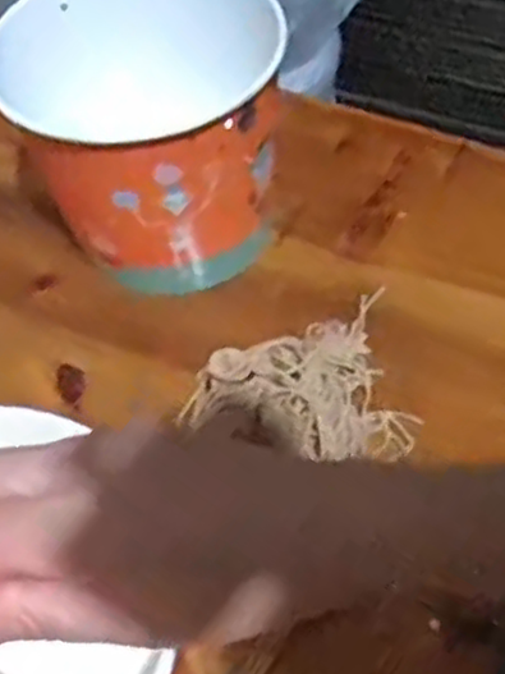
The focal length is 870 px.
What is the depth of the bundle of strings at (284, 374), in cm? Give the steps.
Endpoints: (177, 421), (419, 421)
Physical size ~ 13.4 cm
Size in the image = 419 - 177 = 242 px
Depth = focal length * physical size / size in the image = 870 * 13.4 / 242 = 48.2 cm
